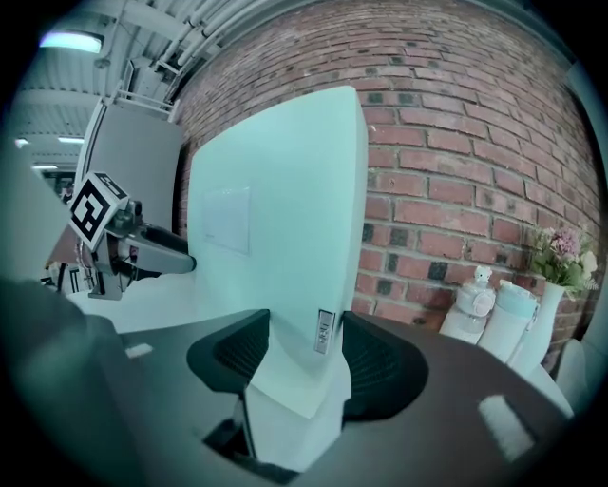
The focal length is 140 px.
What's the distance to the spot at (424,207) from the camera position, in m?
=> 0.244 m
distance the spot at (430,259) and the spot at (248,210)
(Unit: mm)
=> 344 mm
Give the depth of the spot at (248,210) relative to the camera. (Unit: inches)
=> 4.1 in
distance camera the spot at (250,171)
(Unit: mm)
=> 100 mm
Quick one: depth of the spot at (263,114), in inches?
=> 3.6 in
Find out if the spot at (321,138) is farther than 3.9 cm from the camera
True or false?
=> true
